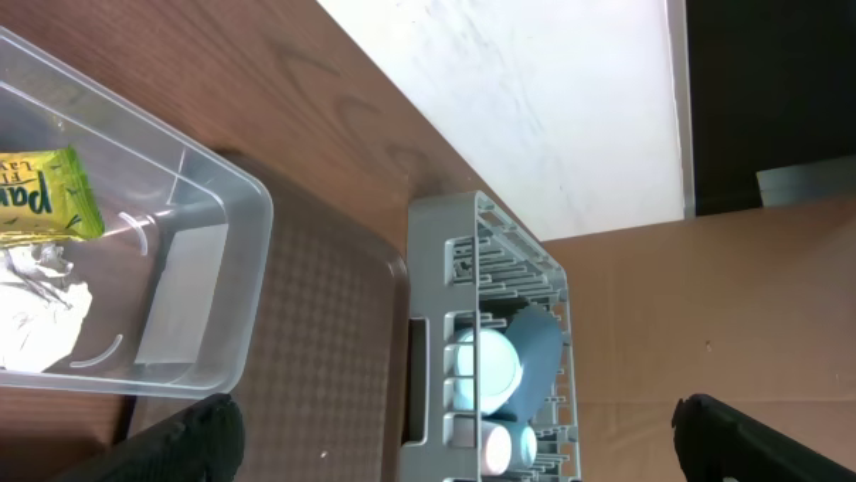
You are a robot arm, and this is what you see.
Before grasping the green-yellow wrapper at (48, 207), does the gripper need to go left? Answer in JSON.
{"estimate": true}
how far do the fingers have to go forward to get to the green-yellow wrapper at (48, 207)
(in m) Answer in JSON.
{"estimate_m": 0.143}
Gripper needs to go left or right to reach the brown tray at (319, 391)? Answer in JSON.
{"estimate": "left"}
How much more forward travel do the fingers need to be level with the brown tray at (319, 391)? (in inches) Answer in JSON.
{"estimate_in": 10.5}
